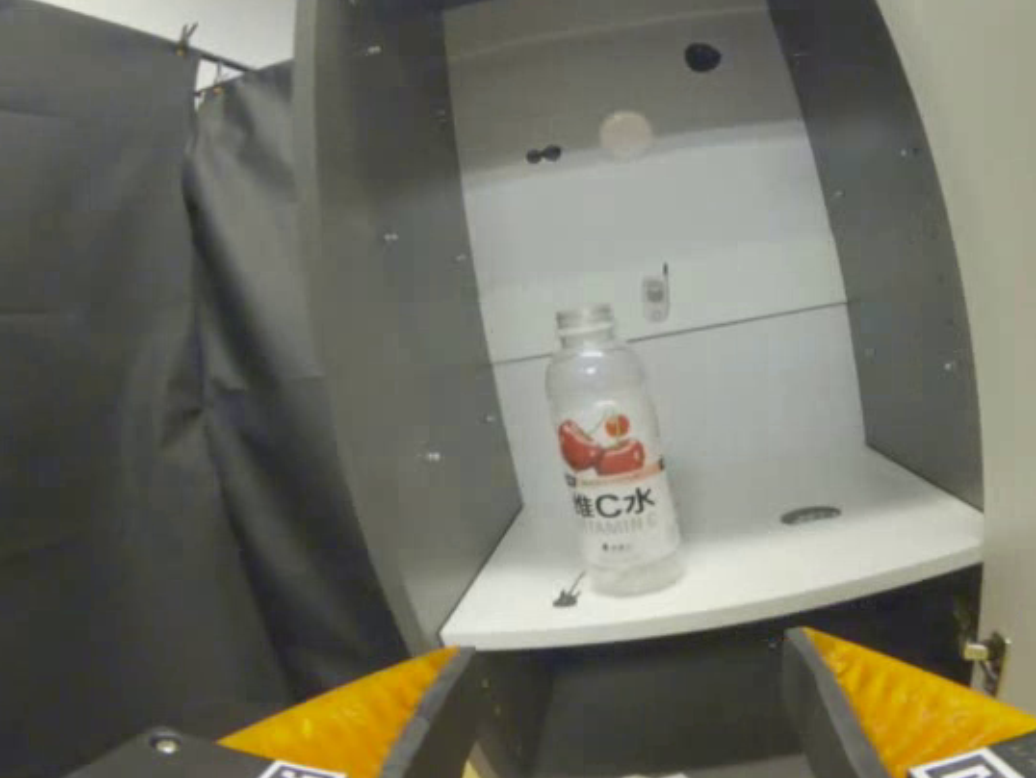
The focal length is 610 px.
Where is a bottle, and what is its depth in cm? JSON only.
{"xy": [601, 407], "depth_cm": 36.8}
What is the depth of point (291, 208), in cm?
105.7
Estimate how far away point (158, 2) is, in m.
1.25
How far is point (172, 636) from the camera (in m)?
0.71
